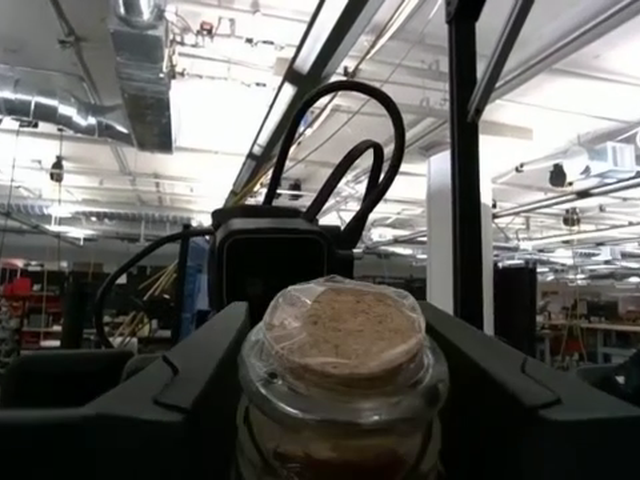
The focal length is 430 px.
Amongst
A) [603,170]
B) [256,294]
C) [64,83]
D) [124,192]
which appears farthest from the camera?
[124,192]

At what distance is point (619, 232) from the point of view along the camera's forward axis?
15.816 ft

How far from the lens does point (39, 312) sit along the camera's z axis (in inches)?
180.44

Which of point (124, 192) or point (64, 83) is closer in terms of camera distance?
point (64, 83)

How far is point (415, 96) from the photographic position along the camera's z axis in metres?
3.269

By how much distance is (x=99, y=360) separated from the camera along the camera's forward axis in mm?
138

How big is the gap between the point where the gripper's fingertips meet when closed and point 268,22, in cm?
272.3

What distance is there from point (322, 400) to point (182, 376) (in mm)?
22

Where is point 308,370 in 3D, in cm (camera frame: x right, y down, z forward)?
(-0.2, 2.1, 6.9)

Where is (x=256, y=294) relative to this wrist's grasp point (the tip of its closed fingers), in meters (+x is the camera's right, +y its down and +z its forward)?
(-0.028, 0.001, 0.062)

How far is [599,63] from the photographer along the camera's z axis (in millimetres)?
2896

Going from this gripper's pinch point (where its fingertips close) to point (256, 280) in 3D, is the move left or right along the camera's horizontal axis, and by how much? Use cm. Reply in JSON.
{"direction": "left", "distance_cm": 2.8}

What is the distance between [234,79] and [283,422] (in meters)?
3.121

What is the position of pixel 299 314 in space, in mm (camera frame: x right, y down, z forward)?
(-4, 14, 79)

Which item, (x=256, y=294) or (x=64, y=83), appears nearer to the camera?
(x=256, y=294)

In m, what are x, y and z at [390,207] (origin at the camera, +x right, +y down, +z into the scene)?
(0.779, -0.367, 4.945)

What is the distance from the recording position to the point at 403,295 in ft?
0.277

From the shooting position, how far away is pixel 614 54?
2782 millimetres

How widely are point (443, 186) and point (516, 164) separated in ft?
3.323

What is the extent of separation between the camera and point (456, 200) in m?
0.672

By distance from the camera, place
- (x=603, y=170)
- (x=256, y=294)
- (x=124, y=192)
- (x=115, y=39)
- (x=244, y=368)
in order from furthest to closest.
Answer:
(x=124, y=192)
(x=603, y=170)
(x=115, y=39)
(x=256, y=294)
(x=244, y=368)

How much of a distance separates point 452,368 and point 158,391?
2.03 inches

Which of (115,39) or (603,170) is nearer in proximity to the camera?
(115,39)

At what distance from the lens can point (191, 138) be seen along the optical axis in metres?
3.760

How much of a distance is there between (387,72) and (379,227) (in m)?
2.382

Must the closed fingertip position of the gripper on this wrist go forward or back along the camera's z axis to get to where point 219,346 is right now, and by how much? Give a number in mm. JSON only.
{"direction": "back", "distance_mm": 32}

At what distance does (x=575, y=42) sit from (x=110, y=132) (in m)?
3.294
